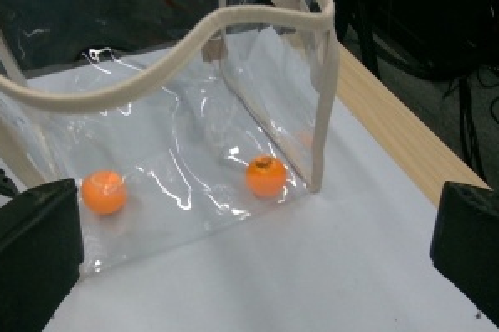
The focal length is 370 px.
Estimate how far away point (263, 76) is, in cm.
47.7
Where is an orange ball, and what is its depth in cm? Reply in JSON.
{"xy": [104, 191], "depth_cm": 33.9}
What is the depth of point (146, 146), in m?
0.395
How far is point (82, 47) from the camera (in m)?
0.420
